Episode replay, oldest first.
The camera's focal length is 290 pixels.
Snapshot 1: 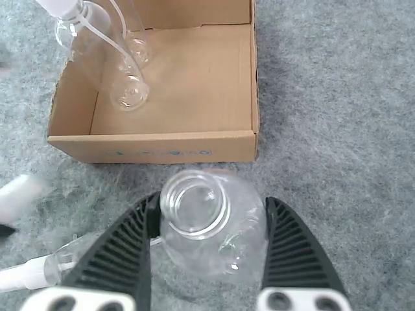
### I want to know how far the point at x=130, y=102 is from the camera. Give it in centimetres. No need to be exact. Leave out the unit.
35

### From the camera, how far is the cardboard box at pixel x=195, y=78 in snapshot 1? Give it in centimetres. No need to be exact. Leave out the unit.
37

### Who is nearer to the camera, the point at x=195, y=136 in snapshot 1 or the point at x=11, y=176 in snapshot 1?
point at x=195, y=136 in snapshot 1

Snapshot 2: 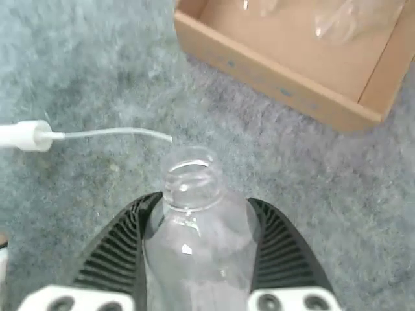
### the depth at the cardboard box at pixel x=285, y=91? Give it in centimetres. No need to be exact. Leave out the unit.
22

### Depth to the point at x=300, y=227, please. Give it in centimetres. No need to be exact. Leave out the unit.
24

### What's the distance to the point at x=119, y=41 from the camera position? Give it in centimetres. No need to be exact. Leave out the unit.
25

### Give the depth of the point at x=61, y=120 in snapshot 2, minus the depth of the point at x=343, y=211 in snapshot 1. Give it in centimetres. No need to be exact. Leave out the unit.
-4

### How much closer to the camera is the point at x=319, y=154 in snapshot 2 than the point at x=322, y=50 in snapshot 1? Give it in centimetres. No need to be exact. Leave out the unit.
11

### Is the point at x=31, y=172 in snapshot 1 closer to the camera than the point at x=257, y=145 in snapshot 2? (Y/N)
N

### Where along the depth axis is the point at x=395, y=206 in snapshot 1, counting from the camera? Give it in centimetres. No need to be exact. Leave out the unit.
28

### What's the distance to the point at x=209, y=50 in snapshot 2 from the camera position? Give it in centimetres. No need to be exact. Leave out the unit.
22

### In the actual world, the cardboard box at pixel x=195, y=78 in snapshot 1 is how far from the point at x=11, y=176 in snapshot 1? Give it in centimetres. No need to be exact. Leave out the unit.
25

